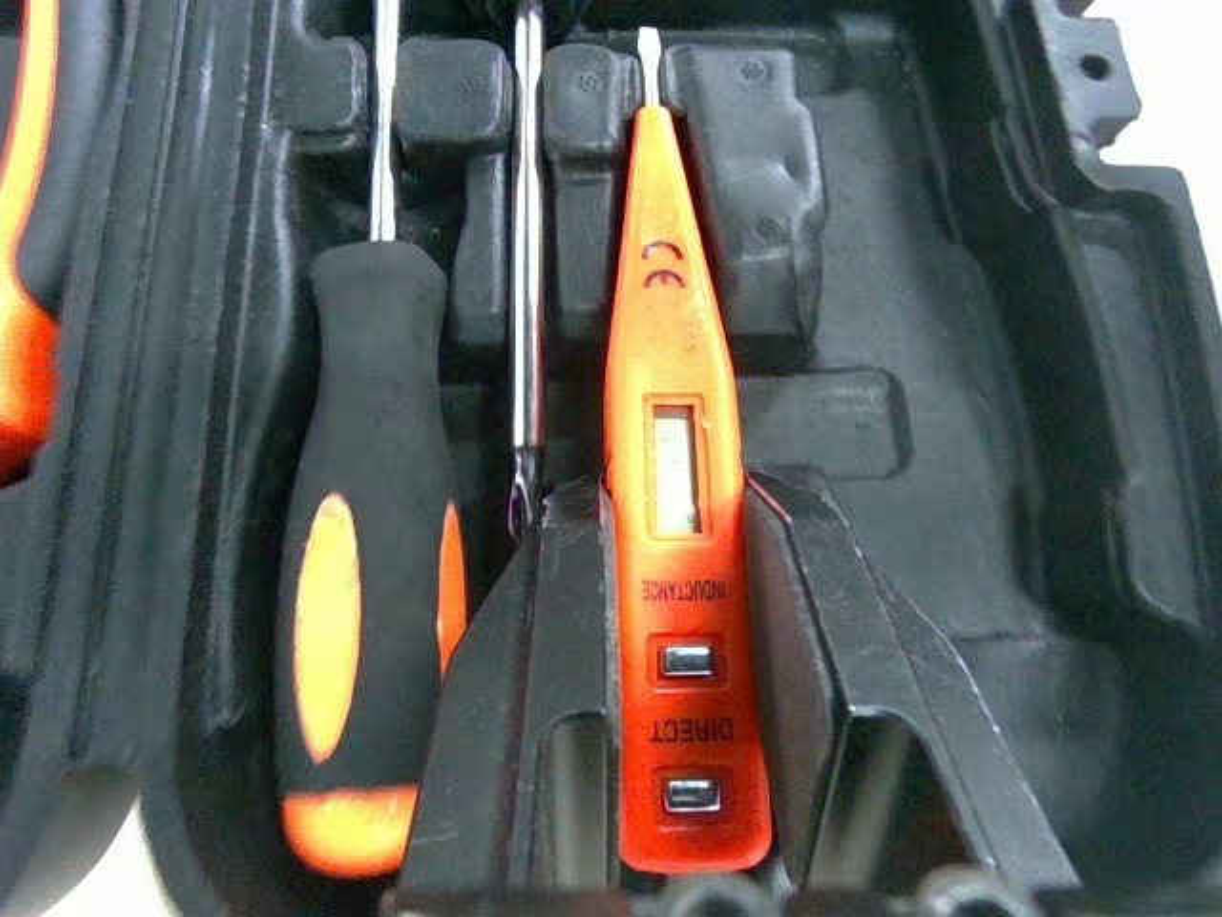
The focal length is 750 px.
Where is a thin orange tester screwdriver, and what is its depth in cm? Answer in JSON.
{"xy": [671, 381], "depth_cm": 9.1}
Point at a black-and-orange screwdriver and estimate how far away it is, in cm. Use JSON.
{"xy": [365, 612], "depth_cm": 8.8}
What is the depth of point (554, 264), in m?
0.109
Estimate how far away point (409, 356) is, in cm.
9.9
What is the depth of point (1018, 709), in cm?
10.8
